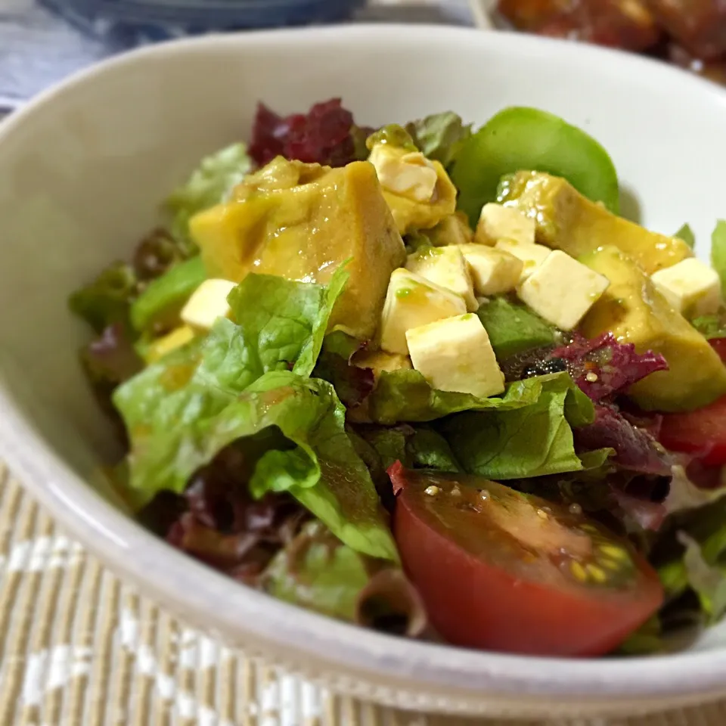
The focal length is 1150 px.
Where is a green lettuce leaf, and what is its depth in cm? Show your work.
Position in the image: (252, 407)
Opposite edges: (180, 349), (395, 550)
Size in pixels = √((395 - 180)² + (550 - 349)²) = 294 px
Actual size ≈ 3.8 cm
Depth = focal length · actual size / size in pixels = 1150 · 3.8 / 294 = 14.9 cm
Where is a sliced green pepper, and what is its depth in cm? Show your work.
Position in the image: (533, 153)
Opposite edges: (456, 158), (612, 161)
Size in pixels = √((612 - 456)² + (161 - 158)²) = 156 px
Actual size ≈ 2.4 cm
Depth = focal length · actual size / size in pixels = 1150 · 2.4 / 156 = 17.7 cm
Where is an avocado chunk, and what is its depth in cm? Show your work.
Position in the image: (308, 234)
Opposite edges: (197, 215), (404, 260)
Size in pixels = √((404 - 197)² + (260 - 215)²) = 212 px
Actual size ≈ 2.9 cm
Depth = focal length · actual size / size in pixels = 1150 · 2.9 / 212 = 15.7 cm
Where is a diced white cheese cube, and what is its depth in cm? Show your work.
Position in the image: (457, 356)
Opposite edges: (410, 330), (504, 385)
Size in pixels = √((504 - 410)² + (385 - 330)²) = 109 px
Actual size ≈ 1.4 cm
Depth = focal length · actual size / size in pixels = 1150 · 1.4 / 109 = 14.8 cm
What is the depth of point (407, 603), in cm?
13.4
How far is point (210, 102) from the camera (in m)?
0.19
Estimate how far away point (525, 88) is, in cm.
19.4
